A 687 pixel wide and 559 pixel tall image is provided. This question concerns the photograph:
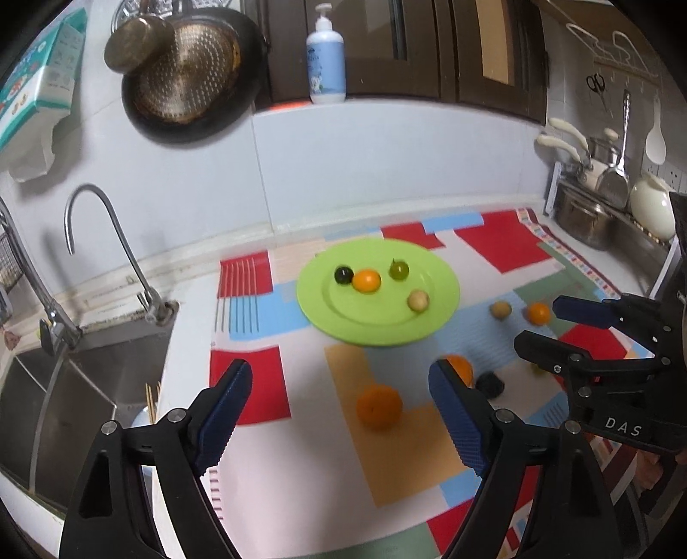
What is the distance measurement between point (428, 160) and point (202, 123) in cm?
38.5

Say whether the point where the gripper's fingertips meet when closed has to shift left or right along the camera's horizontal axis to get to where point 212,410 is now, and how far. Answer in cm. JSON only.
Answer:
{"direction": "left", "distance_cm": 4.2}

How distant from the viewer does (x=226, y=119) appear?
28.9 centimetres

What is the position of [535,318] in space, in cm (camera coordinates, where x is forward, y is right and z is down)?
(27.7, 25.7, 3.5)

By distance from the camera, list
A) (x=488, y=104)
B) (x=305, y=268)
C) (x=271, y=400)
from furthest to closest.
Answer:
(x=488, y=104)
(x=305, y=268)
(x=271, y=400)

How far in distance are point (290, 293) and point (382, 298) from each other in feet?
0.43

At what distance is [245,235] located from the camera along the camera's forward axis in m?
0.43

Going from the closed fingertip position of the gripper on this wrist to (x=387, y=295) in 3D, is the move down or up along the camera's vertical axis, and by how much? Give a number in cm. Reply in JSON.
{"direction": "up", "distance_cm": 3.0}

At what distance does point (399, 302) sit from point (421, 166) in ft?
0.90

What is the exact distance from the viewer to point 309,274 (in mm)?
373

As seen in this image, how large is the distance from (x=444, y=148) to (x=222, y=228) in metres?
0.43

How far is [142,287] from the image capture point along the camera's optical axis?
0.40 meters

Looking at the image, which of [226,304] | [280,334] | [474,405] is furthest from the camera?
[226,304]

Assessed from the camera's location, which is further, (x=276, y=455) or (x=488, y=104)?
(x=488, y=104)

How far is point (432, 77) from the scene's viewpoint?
14.65 inches

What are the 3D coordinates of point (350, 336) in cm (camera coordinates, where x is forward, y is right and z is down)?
(28.2, 1.1, 4.8)

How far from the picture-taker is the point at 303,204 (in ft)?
1.40

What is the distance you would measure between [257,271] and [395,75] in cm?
44.5

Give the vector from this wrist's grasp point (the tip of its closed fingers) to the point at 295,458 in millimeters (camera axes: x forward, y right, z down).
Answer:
(67, -40, 112)

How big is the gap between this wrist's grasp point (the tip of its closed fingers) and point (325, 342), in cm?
17.3

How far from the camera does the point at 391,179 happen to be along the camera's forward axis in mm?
437

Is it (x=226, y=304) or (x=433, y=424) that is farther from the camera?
(x=226, y=304)

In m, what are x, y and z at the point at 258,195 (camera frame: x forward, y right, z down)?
(0.396, -0.134, -0.156)

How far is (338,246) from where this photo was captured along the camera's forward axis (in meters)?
0.42

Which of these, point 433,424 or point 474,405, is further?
point 433,424

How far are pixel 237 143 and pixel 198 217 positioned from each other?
0.14 meters

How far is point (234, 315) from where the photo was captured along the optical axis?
0.33 metres
